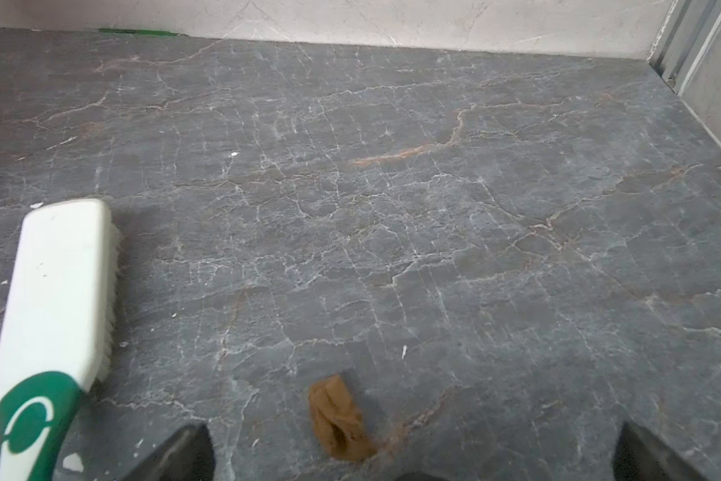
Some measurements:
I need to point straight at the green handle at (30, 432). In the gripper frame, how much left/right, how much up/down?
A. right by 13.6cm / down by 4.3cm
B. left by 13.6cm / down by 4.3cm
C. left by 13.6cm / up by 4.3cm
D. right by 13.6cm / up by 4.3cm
B
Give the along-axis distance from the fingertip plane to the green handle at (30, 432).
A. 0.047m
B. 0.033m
B
